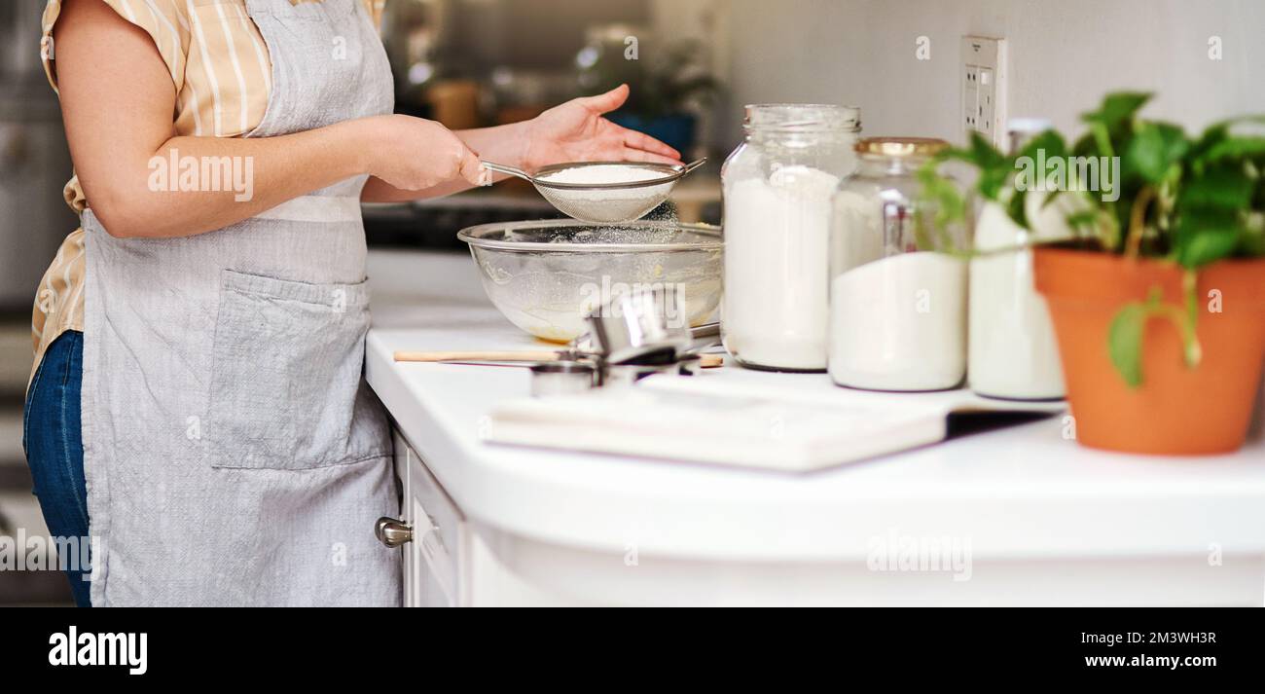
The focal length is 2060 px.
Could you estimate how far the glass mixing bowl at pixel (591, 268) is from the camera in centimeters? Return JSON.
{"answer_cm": 215}
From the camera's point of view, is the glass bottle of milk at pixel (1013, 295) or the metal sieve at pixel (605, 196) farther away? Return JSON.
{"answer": "metal sieve"}
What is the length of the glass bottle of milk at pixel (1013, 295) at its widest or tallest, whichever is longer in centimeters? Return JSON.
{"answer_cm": 24}
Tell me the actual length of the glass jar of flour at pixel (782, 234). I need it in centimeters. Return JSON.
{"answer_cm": 25}
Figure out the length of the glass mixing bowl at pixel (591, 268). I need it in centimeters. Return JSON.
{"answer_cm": 25}
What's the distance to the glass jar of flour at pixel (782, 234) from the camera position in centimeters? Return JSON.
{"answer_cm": 189}
